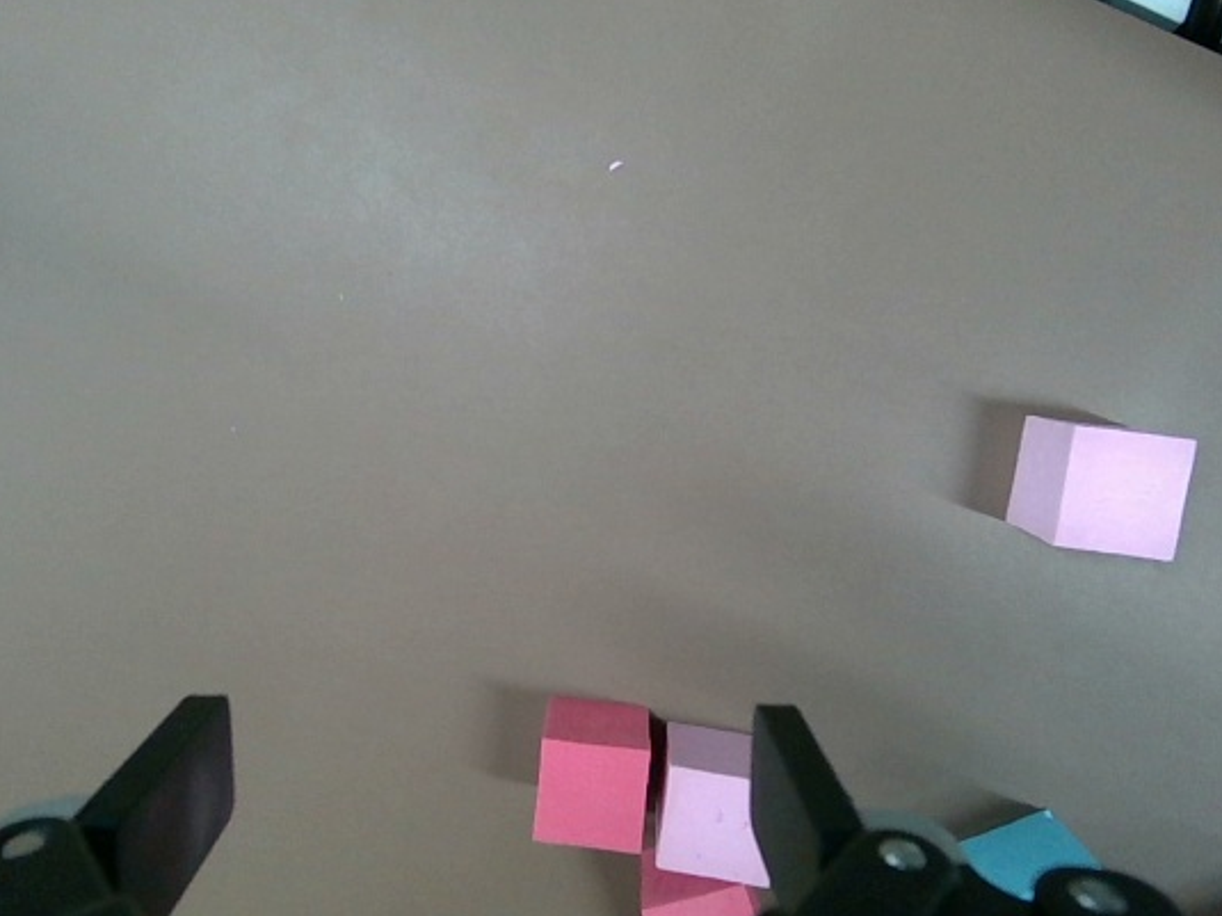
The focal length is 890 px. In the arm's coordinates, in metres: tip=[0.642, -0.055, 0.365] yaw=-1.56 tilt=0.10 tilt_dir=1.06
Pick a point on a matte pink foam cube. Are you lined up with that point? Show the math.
Matte pink foam cube: pixel (706, 834)
Going straight down, the gripper lands at: (587, 496)
Gap right in the image ≈ 0.064 m
Gap up in the image ≈ -0.180 m
Image right, in the arm's axes = (cos(yaw), sin(yaw)) = (cos(-1.56), sin(-1.56)) = (0.011, -1.000)
Image up, in the arm's axes = (-sin(yaw), cos(yaw)) = (1.000, 0.011)
Move = gap right × image right + gap up × image up = 0.064 × (0.011, -1.000) + (-0.180) × (1.000, 0.011) = (-0.179, -0.066) m
New position = tip + move = (0.642, -0.055) + (-0.179, -0.066) = (0.463, -0.121) m
Length of the move = √((-0.179)² + (-0.066)²) = 0.191 m
Lined up (within 0.02 m)? 0.191 ≥ 0.02, so no
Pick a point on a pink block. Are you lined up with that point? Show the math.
Pink block: pixel (1097, 487)
Going straight down, the gripper lands at: (587, 496)
Gap right in the image ≈ 0.262 m
Gap up in the image ≈ 0.009 m
Image right, in the arm's axes = (cos(yaw), sin(yaw)) = (cos(-1.56), sin(-1.56)) = (0.011, -1.000)
Image up, in the arm's axes = (-sin(yaw), cos(yaw)) = (1.000, 0.011)
Move = gap right × image right + gap up × image up = 0.262 × (0.011, -1.000) + 0.009 × (1.000, 0.011) = (0.012, -0.262) m
New position = tip + move = (0.642, -0.055) + (0.012, -0.262) = (0.654, -0.317) m
Length of the move = √(0.012² + (-0.262)²) = 0.262 m
Lined up (within 0.02 m)? 0.262 ≥ 0.02, so no
